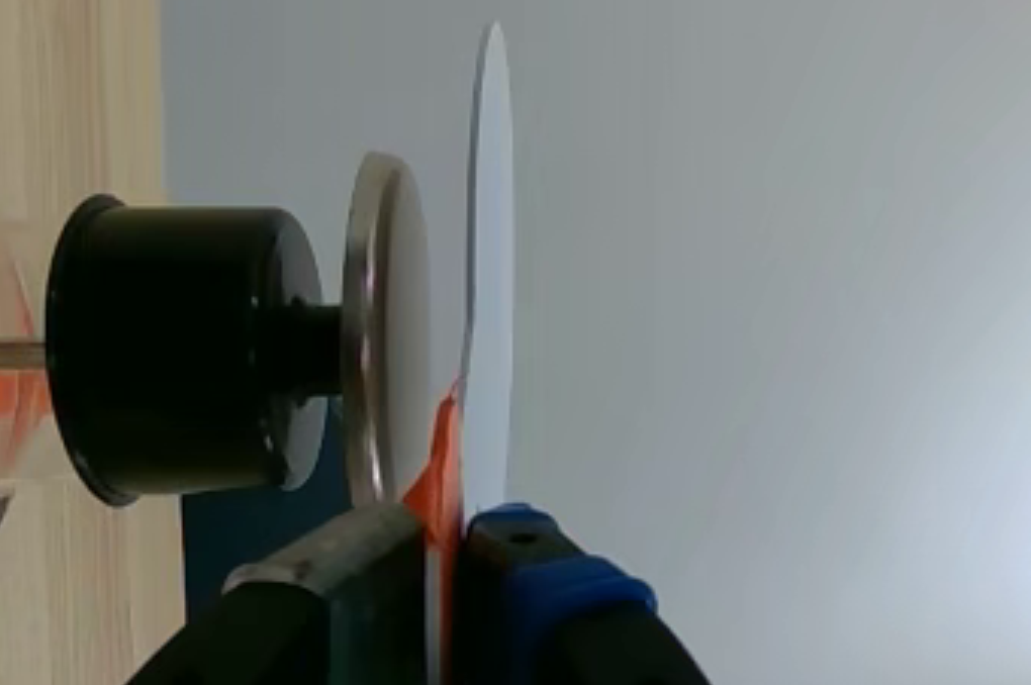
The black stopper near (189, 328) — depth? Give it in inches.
5.5
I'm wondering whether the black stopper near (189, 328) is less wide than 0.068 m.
yes
